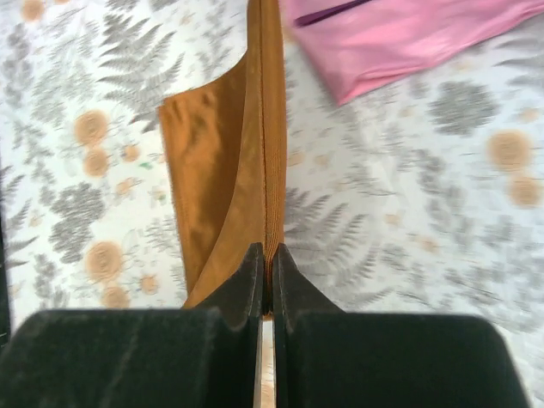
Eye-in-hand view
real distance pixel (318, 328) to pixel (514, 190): 357 millimetres
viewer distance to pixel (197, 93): 357 millimetres
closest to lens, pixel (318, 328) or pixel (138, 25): pixel (318, 328)
